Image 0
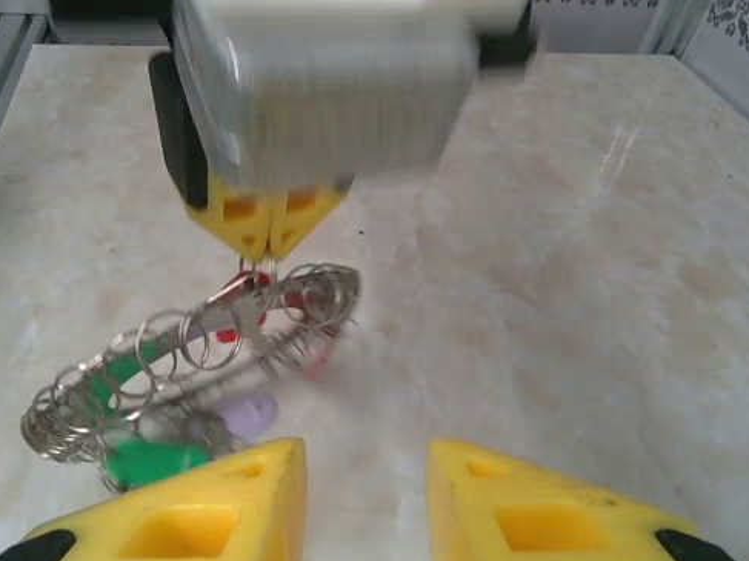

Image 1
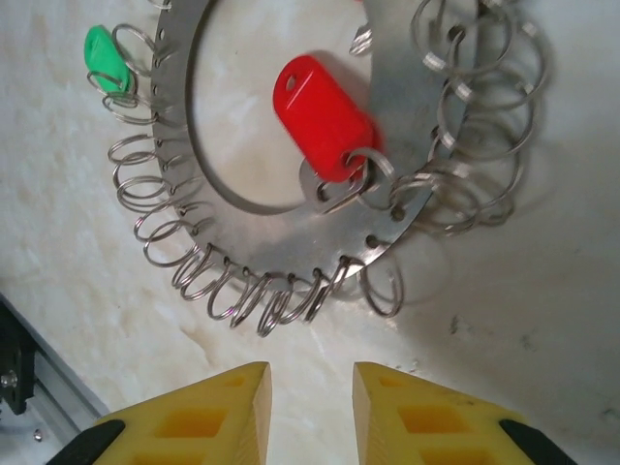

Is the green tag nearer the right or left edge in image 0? left
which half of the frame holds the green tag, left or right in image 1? left
